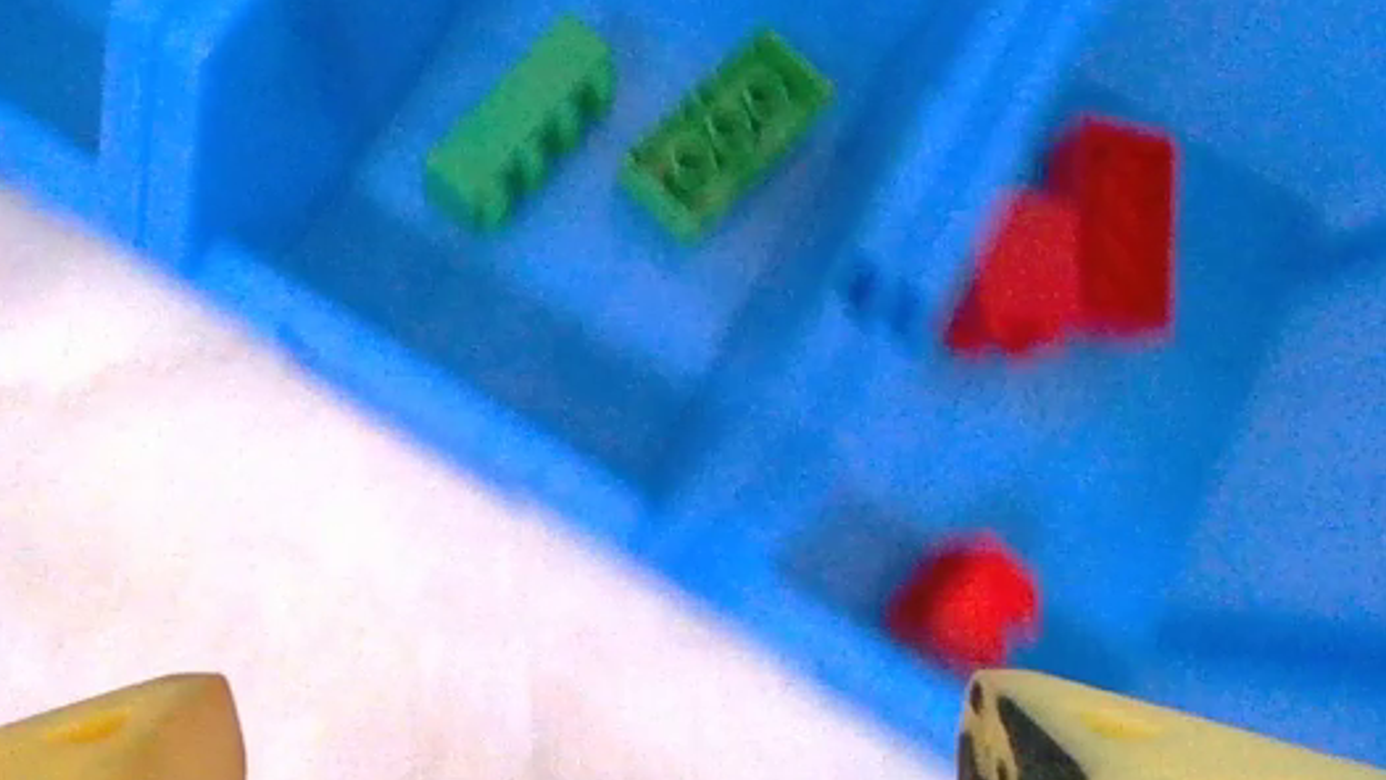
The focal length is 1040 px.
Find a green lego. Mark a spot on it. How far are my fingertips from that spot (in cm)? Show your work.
Where the fingertips would meet: pixel (599, 725), depth ~ 9.3 cm
Green lego: pixel (499, 154), depth ~ 28.8 cm
Forward = object depth - fingertip depth = 28.8 - 9.3 = 19.5 cm
Right of the fingertips ~ -2.5 cm
Down from the fingertips ~ -8.5 cm
Straight-line distance = sqrt(forward**2 + right**2 + down**2) = sqrt(19.5**2 + (-2.5)**2 + (-8.5)**2) = 21.4 cm
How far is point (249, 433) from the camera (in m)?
0.299
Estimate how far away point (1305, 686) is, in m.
0.249
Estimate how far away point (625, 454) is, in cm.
30.3
